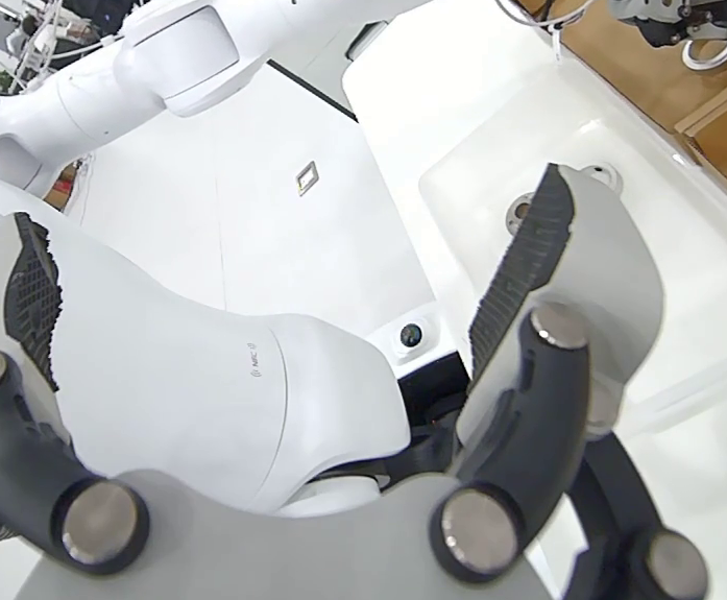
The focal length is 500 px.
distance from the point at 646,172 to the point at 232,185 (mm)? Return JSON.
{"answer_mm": 2466}
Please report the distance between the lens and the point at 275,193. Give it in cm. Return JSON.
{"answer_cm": 232.0}
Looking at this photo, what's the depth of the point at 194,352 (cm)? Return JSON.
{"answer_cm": 49.3}
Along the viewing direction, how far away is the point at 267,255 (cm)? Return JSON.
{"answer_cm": 223.6}
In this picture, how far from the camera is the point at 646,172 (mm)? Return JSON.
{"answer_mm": 488}
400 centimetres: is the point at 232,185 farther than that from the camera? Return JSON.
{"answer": false}
